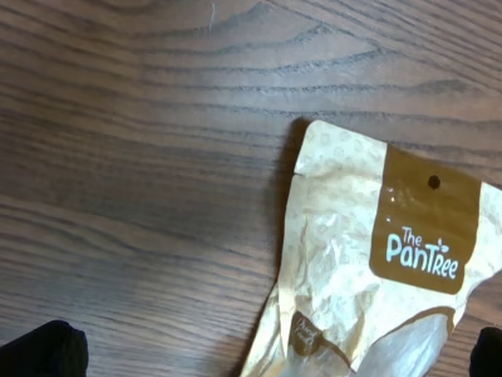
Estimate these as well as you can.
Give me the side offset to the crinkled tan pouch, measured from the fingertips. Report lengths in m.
right by 0.06 m
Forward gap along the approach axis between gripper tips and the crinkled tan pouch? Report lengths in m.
roughly 0.11 m
